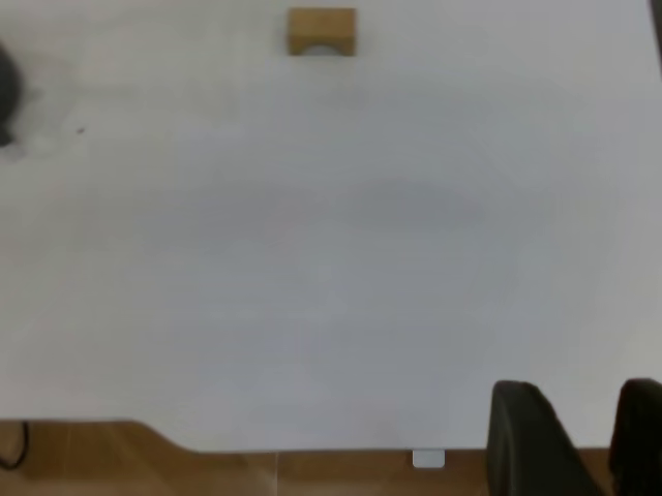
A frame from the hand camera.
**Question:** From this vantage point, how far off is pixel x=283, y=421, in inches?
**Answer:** 18.4

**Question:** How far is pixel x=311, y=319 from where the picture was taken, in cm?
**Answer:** 49.2

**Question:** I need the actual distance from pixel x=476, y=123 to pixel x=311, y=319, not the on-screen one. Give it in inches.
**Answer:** 8.9

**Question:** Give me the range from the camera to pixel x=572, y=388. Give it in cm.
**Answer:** 47.7

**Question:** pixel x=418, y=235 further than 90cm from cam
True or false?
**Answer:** False.

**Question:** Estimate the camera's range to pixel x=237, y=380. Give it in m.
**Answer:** 0.476

